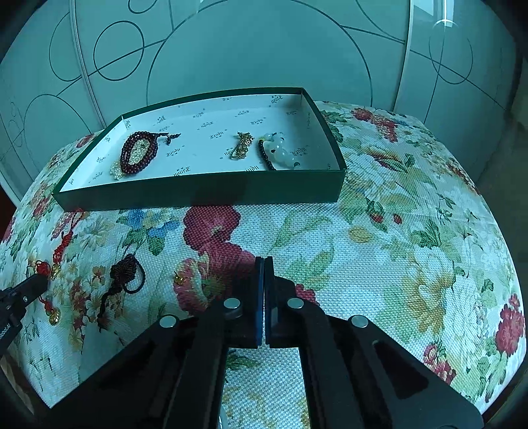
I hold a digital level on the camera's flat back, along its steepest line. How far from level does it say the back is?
About 39 degrees.
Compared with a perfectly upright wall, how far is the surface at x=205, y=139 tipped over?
About 90 degrees.
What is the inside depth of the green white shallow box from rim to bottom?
About 1.4 inches.
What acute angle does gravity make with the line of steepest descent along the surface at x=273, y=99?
About 8 degrees.
